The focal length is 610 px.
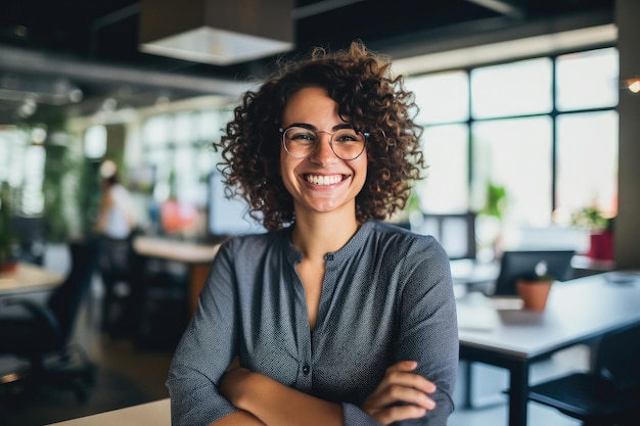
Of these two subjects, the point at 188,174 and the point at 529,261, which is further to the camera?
the point at 188,174

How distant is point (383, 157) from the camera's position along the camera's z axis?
1.71m

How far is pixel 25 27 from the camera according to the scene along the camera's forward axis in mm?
8102

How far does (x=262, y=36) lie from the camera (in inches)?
166

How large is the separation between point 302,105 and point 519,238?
21.1ft

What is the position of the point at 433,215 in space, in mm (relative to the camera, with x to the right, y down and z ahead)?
(1002, 18, 5316)

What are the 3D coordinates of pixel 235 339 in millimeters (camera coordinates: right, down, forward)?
(-223, 336, 1602)

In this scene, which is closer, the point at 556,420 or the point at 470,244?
the point at 556,420

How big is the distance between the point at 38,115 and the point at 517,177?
331 inches

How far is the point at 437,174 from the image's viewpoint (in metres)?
8.68

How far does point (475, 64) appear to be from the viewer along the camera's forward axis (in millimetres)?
8094

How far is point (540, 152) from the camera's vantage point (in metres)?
7.53

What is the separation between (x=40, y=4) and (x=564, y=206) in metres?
6.88

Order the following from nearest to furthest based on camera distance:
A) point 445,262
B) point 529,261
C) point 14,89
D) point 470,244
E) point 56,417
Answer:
point 445,262 → point 529,261 → point 56,417 → point 470,244 → point 14,89

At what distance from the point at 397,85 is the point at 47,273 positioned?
11.7ft

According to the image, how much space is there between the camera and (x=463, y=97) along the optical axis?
8289mm

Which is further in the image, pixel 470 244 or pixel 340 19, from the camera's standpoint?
pixel 340 19

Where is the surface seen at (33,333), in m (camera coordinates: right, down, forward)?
(-1.89, 0.79, 3.98)

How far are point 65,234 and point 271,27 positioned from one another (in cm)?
796

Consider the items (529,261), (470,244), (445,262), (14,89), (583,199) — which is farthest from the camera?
(14,89)

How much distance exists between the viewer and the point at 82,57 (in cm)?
878

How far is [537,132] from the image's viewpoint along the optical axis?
7543mm

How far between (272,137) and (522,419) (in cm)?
139
